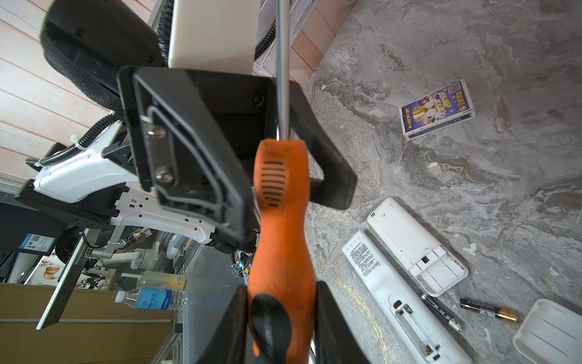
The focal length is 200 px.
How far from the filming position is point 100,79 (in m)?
0.152

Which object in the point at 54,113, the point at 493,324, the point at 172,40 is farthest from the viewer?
the point at 54,113

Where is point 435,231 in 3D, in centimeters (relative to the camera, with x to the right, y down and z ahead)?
(21.9, 6.8, 28.0)

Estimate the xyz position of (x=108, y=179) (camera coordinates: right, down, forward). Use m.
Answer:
(-0.211, 0.000, 0.254)

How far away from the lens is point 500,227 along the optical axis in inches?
9.28

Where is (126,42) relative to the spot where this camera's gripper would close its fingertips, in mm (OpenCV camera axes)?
(-105, -141, 49)

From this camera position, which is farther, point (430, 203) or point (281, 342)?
point (430, 203)

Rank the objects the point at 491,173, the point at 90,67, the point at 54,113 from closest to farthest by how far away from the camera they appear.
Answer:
the point at 90,67 < the point at 491,173 < the point at 54,113

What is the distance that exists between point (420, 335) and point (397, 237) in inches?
4.31

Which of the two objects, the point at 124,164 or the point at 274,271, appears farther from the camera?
the point at 124,164

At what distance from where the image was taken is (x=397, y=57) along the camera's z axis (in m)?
0.434

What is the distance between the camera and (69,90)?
531 mm

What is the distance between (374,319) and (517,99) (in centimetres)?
33.8

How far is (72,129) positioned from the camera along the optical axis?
56.9 cm

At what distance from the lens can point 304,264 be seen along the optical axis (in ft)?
0.263

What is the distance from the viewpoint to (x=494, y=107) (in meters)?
0.279

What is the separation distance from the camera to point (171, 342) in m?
0.734

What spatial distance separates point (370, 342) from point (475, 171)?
0.867 feet

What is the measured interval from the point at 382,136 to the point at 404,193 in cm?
11.9

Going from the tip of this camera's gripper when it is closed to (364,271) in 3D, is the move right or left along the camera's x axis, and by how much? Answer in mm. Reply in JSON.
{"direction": "right", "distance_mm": 136}

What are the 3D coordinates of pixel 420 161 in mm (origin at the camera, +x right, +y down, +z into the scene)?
(231, -26, 327)

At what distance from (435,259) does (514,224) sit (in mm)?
87

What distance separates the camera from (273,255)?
79 millimetres

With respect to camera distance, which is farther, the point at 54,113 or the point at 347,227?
the point at 54,113

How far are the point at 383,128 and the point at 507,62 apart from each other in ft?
0.564

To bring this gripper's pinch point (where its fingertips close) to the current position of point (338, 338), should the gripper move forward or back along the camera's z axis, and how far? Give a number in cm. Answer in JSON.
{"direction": "back", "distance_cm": 3.2}

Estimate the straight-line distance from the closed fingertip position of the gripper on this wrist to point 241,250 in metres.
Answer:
0.473
